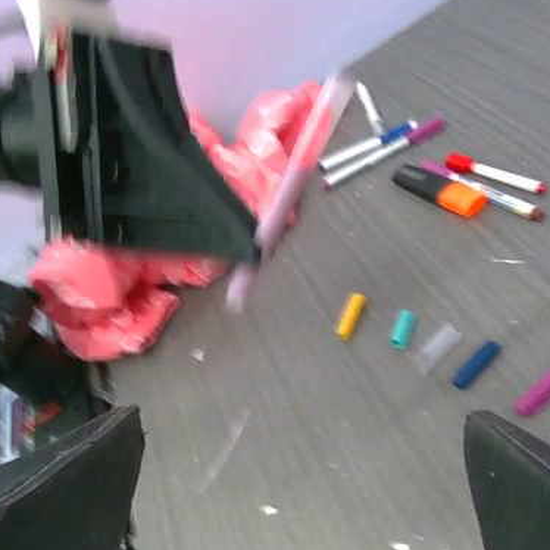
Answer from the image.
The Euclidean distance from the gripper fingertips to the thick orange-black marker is 16 inches.
